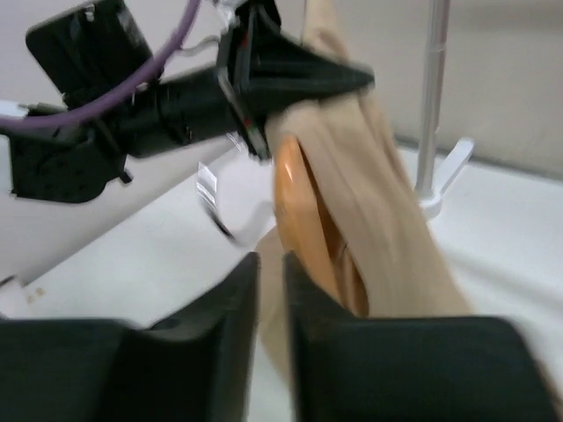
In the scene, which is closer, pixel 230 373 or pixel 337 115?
pixel 230 373

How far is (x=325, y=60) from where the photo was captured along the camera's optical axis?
23.0 centimetres

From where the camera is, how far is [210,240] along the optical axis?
2.064ft

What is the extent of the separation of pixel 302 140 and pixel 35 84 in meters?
0.60

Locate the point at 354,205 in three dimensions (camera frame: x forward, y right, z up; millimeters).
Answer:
(231, 47, 5)

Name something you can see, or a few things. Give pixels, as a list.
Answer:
- hanger (301,216)

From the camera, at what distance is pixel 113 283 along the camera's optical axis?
1.972 ft

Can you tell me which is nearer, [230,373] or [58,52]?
[230,373]

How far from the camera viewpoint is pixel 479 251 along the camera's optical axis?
0.47 metres

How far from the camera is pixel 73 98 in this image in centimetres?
25.4

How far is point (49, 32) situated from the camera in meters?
0.23

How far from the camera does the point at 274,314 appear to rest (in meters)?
0.44

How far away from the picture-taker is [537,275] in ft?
1.40

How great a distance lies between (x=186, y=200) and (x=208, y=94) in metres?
0.54

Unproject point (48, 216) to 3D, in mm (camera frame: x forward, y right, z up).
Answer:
(667, -454, -6)

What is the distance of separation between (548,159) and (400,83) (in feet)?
0.95

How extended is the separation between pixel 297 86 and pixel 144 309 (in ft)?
1.49

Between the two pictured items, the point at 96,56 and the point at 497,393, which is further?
the point at 96,56
